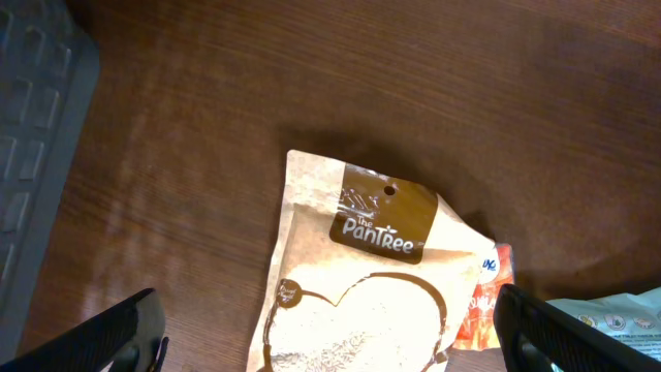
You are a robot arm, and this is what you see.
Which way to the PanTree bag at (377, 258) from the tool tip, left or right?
Right.
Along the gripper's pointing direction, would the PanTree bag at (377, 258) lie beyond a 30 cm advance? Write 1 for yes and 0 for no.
0
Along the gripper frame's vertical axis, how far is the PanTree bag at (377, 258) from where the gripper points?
Down by 8.4 cm.
